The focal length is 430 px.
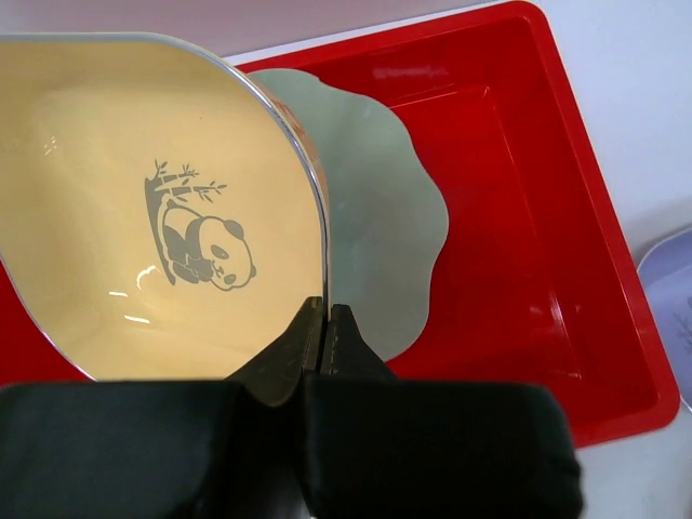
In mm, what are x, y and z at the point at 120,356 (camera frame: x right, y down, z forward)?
(-103, 42, 192)

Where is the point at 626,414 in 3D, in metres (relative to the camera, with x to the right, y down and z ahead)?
(0.167, 0.090, 0.250)

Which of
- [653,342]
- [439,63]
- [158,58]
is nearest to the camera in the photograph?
[158,58]

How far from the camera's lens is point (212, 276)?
0.615ft

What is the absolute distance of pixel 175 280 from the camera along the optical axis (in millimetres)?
194

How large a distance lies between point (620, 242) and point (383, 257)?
0.148 meters

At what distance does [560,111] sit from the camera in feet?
0.907

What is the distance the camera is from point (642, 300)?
10.04 inches

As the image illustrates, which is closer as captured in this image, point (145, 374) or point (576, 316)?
point (145, 374)

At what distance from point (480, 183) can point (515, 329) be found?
121 millimetres

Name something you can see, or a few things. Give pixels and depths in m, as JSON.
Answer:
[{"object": "glazed yellow dish", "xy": [118, 152], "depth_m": 0.179}]

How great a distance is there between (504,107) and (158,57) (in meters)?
0.280

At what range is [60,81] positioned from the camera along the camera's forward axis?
0.533 ft

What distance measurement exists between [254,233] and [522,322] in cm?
24.2

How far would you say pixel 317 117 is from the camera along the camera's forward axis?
293 mm

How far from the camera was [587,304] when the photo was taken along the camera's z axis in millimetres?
289

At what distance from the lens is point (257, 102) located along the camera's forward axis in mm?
152

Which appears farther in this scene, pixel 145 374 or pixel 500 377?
pixel 500 377
